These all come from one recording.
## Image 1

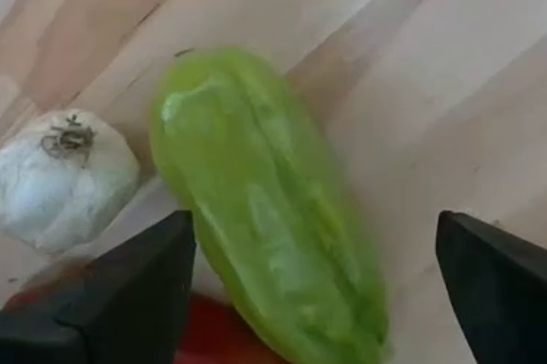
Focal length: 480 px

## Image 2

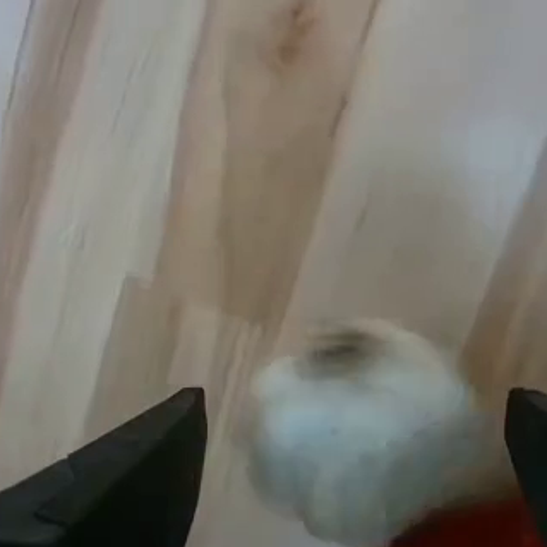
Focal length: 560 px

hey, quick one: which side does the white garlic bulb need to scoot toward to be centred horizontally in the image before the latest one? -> Right.
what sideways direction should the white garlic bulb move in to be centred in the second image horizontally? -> Left.
